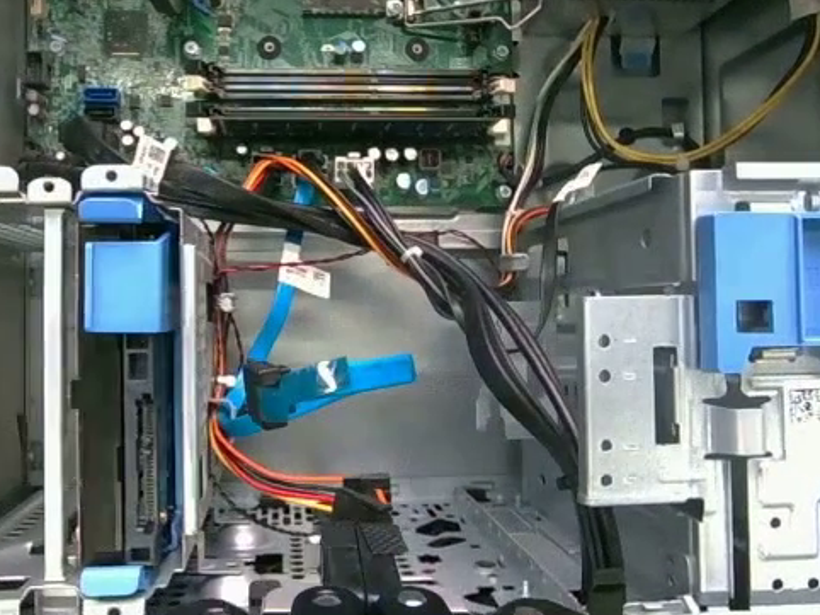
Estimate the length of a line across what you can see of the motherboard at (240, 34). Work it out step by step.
Real size ≈ 24.3 cm
Edge pixels: (29, 28), (514, 44)
Apparent size = sqrt((514 - 29)^2 + (44 - 28)^2) = 485 px
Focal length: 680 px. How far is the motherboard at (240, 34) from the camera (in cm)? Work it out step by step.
Depth = focal length * real size / apparent size = 680 * 24.3 / 485 = 34.1 cm
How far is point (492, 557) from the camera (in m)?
0.264
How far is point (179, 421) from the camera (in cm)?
20.6
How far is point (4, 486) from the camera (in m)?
0.301
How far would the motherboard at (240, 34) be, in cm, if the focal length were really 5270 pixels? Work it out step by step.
Depth = focal length * real size / apparent size = 5270 * 24.3 / 485 = 264.0 cm
